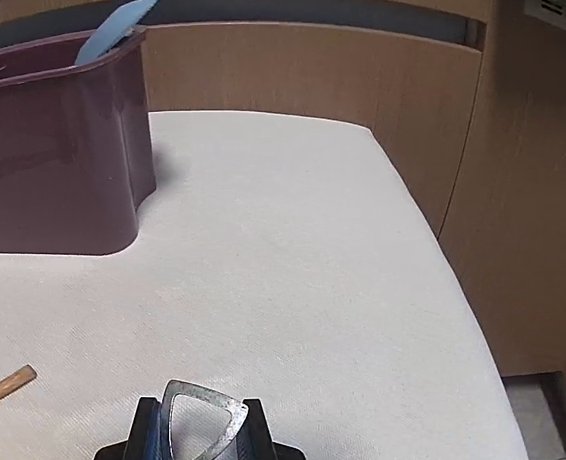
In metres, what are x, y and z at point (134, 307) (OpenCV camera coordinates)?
(-0.067, 0.034, 0.183)

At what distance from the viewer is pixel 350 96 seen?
0.366 meters

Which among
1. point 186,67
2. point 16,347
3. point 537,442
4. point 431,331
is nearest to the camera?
point 16,347

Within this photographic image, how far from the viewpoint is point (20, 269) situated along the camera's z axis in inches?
7.78

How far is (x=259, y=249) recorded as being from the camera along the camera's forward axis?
8.74 inches

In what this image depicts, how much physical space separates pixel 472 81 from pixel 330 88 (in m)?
0.140

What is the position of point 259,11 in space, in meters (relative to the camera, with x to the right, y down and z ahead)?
(-0.011, -0.184, 0.323)

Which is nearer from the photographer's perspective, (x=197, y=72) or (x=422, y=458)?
(x=422, y=458)

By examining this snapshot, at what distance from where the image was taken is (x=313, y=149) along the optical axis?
323 mm

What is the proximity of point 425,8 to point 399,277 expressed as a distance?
257 millimetres

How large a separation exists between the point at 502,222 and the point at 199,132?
35.5 cm

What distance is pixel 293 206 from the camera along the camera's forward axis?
257mm

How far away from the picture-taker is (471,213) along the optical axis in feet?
1.468

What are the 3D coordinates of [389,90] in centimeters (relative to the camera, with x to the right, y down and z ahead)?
(10.0, -12.7, 36.5)

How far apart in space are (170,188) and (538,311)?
56.9 centimetres

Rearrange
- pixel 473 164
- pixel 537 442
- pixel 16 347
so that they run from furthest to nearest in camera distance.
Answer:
1. pixel 537 442
2. pixel 473 164
3. pixel 16 347

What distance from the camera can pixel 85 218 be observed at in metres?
0.196

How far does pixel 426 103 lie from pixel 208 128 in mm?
202

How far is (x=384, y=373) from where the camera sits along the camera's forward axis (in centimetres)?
16.5

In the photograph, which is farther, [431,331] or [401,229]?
[401,229]

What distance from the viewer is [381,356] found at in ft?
0.562

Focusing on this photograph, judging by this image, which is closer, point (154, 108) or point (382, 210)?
point (382, 210)

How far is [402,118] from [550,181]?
21.2 centimetres
